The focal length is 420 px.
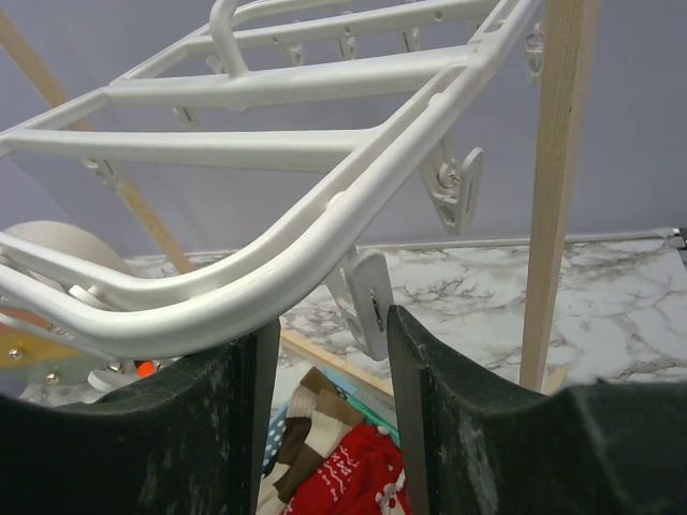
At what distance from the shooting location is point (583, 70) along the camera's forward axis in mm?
154

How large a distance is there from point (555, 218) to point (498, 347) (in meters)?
0.438

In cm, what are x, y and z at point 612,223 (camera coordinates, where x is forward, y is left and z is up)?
(67.2, -42.8, 6.0)

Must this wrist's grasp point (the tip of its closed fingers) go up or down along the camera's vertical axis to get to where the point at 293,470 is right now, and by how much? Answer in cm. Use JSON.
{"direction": "down", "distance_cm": 23.0}

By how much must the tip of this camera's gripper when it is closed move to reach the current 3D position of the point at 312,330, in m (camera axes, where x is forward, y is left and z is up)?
(0.551, 0.051, -0.097)

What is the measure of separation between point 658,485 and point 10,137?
37.3 cm

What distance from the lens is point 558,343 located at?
1.881 ft

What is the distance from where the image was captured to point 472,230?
734 millimetres

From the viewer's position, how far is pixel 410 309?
680 millimetres

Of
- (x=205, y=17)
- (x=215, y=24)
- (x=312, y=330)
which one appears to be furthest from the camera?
(x=312, y=330)

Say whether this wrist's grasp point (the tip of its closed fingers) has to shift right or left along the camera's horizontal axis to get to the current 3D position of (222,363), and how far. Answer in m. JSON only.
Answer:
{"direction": "left", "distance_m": 0.021}

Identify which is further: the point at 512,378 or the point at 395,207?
the point at 395,207

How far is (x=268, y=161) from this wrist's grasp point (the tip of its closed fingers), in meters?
0.081

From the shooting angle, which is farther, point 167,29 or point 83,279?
point 167,29

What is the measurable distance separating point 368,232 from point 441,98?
63.3cm

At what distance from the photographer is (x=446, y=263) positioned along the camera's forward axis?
0.725 metres

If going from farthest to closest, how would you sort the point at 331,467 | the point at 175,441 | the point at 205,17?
the point at 205,17 > the point at 331,467 > the point at 175,441

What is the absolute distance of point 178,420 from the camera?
2.51 inches

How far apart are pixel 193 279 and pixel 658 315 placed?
0.652 meters

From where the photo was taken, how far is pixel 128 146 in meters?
0.238

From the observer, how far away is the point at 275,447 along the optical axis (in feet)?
1.737

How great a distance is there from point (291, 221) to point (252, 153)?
0.296 ft

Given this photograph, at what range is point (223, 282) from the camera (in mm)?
105

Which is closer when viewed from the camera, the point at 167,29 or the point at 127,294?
the point at 127,294

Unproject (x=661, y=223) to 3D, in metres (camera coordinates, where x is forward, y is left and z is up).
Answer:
(0.655, -0.496, 0.058)

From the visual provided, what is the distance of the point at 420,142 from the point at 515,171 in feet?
1.811

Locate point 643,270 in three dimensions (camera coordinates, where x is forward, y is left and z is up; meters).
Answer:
(0.614, -0.438, -0.015)
